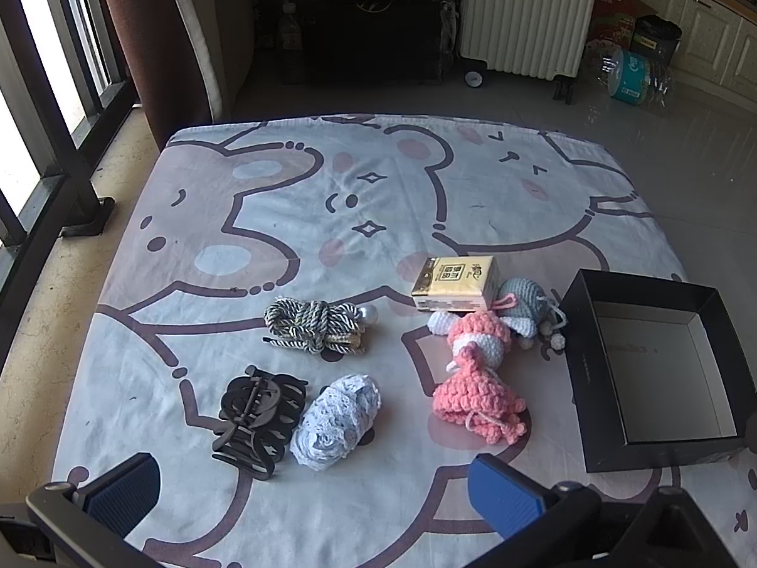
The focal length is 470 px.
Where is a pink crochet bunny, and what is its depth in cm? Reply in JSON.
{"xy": [473, 399], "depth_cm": 34.0}
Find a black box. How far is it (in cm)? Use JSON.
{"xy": [665, 390], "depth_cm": 37.5}
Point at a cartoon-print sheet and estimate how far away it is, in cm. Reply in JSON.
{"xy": [337, 206], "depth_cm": 53.0}
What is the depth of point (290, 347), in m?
0.427
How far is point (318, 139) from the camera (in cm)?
60.8
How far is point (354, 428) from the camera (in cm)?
34.8
